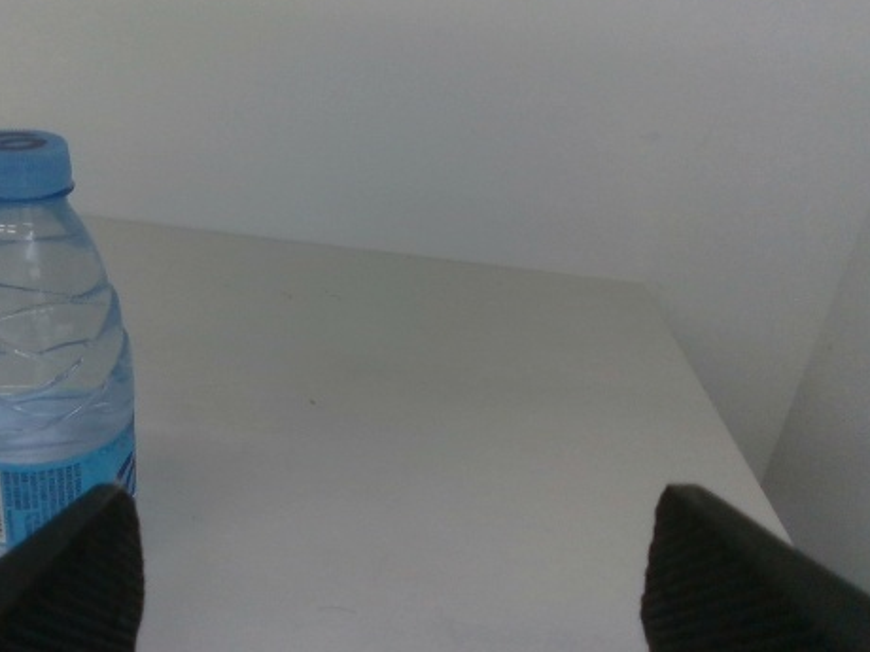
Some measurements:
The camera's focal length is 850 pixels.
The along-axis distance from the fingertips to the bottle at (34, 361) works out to 16 centimetres.
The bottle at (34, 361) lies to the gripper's left.
